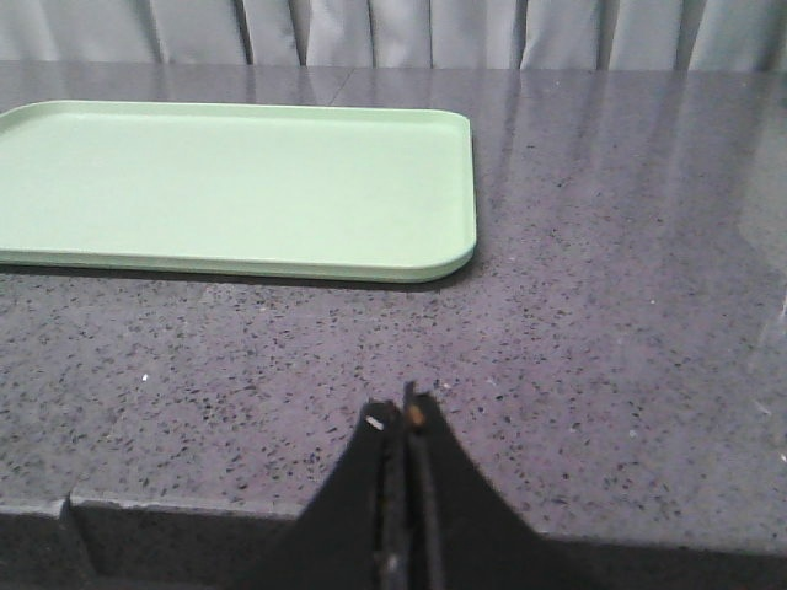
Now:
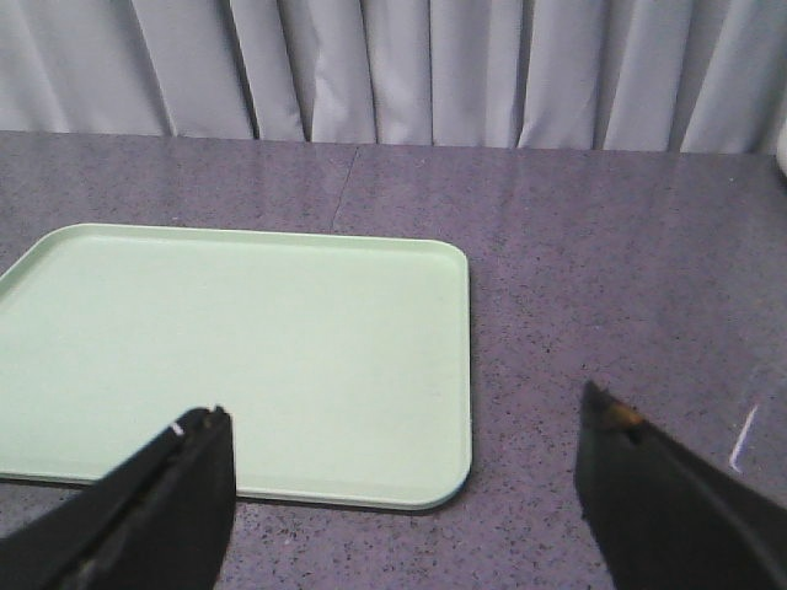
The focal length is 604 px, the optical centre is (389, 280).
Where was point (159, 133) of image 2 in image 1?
[150, 61]
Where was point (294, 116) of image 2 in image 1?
[289, 37]
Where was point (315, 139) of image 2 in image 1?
[310, 63]
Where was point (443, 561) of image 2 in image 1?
[444, 322]
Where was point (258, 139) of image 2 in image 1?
[252, 64]
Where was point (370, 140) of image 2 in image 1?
[367, 64]
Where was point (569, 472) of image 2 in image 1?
[589, 262]
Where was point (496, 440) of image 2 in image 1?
[504, 241]
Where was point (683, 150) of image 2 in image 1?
[691, 68]
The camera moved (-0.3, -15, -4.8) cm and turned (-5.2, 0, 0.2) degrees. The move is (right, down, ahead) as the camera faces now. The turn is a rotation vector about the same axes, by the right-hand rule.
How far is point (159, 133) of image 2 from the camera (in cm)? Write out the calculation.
Same point in image 1: (150, 61)
Lens distortion: small
Corrected for the turn = (150, 61) rotated by (5.2, 0, -0.2) degrees = (140, -2)
Disparity in y = -2 - 133 = -135 px
Pixels from centre = -2 - 280 = -282 px
Depth = (focal length * move down - pixels from centre * move ahead) / disparity = (604 * (-15) - (-282) * (-4.8)) / (-135) = (-9060 - 1353.6) / (-135) = -10413.6 / (-135) = 77.1 cm
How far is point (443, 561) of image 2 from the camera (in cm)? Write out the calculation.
Same point in image 1: (444, 322)
Lens distortion: small
Corrected for the turn = (444, 322) rotated by (5.2, 0, -0.2) degrees = (444, 267)
Disparity in y = 267 - 561 = -294 px
Pixels from centre = 267 - 280 = -13 px
Depth = (focal length * move down - pixels from centre * move ahead) / disparity = (604 * (-15) - (-13) * (-4.8)) / (-294) = (-9060 - 62.4) / (-294) = -9122.4 / (-294) = 31.0 cm
